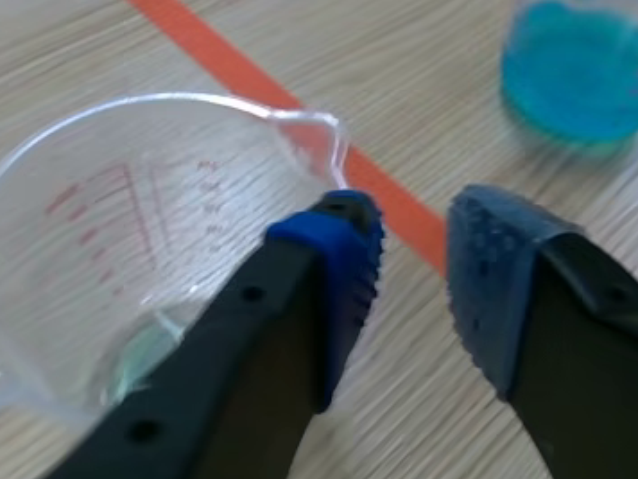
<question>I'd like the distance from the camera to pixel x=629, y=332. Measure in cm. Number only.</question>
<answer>7.9</answer>
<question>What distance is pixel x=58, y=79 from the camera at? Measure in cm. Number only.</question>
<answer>31.9</answer>
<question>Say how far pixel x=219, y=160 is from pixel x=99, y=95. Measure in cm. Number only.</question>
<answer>13.7</answer>
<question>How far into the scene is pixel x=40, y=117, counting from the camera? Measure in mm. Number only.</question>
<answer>305</answer>
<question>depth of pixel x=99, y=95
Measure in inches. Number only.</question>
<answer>12.4</answer>
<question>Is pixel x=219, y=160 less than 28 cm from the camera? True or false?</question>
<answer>true</answer>
